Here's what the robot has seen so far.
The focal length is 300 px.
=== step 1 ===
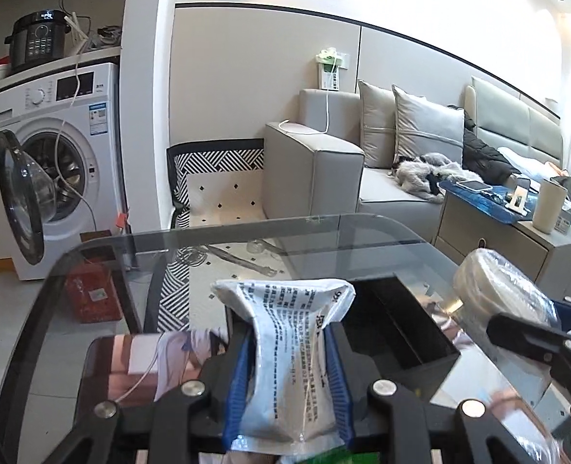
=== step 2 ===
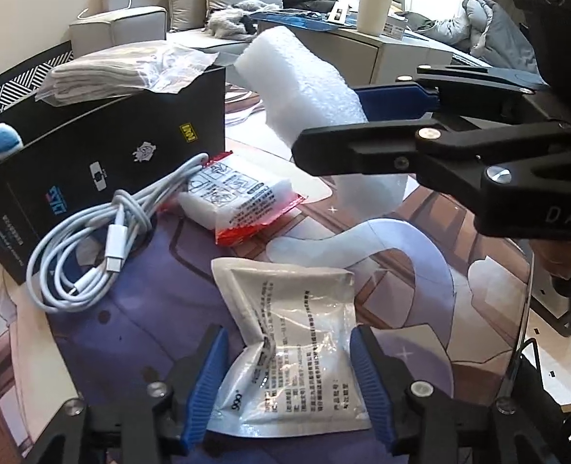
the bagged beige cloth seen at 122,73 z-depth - 0.133 m
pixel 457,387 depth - 0.118 m
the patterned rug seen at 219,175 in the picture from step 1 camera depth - 1.617 m
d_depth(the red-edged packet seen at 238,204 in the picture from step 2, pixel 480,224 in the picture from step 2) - 0.082 m
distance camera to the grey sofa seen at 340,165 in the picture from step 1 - 0.940 m
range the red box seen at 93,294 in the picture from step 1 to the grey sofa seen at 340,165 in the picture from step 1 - 0.801 m
